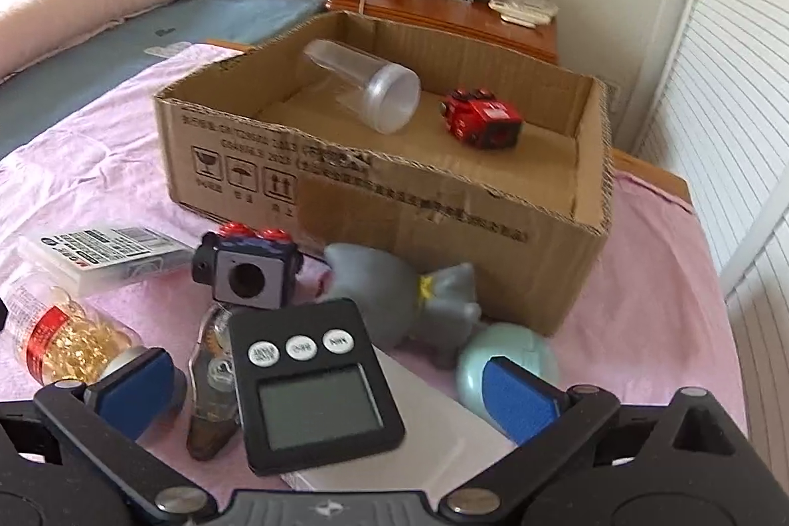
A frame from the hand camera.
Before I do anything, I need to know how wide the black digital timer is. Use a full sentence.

To grasp the black digital timer, the gripper must open about 52 mm.

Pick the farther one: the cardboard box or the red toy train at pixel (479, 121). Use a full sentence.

Between the red toy train at pixel (479, 121) and the cardboard box, the one that lies farther from the camera is the red toy train.

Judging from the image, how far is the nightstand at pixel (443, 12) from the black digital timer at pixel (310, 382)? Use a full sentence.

The black digital timer at pixel (310, 382) lies at a distance from the nightstand at pixel (443, 12) of about 947 mm.

